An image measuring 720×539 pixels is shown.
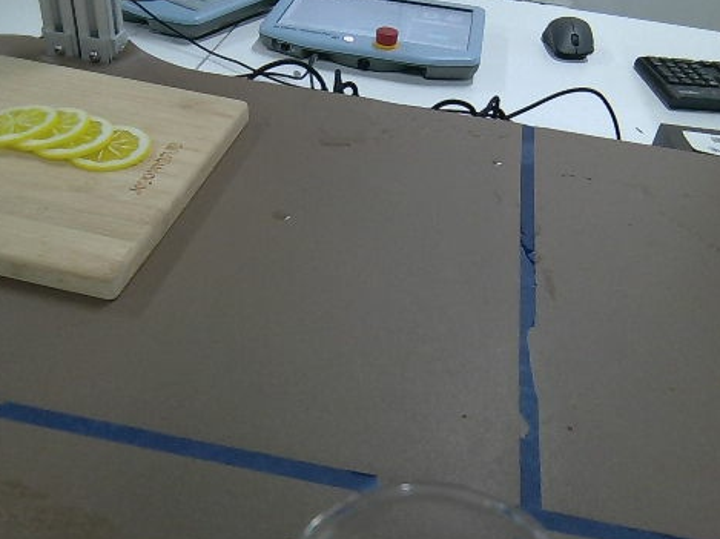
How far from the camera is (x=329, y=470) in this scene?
1.090ft

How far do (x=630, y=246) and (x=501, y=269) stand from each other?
0.345ft

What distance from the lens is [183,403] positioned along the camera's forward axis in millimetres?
355

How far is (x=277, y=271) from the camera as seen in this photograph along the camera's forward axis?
0.443 m

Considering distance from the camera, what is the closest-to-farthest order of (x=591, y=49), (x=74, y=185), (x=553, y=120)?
(x=74, y=185)
(x=553, y=120)
(x=591, y=49)

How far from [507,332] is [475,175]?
176 mm

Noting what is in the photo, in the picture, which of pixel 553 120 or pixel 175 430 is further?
pixel 553 120

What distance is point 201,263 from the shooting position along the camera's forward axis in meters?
0.442

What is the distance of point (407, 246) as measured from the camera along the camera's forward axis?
476 millimetres

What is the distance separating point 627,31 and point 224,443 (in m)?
1.065

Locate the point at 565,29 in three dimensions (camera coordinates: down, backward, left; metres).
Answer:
(-0.356, -1.064, -0.306)

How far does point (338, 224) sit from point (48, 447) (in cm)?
23.5

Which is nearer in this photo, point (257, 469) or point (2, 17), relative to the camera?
point (257, 469)

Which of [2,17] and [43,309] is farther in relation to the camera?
[2,17]

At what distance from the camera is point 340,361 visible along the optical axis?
1.273ft

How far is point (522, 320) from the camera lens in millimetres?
429

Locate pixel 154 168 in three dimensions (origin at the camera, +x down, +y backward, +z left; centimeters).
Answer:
(-7.0, -48.9, 14.1)

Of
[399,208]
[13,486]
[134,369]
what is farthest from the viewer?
[399,208]

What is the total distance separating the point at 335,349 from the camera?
395mm

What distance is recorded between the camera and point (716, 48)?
1138 millimetres

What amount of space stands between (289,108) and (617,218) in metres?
0.285

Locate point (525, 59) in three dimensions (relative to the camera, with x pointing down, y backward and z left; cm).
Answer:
(-30.1, -102.2, -23.7)

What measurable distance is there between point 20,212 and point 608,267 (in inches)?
14.94
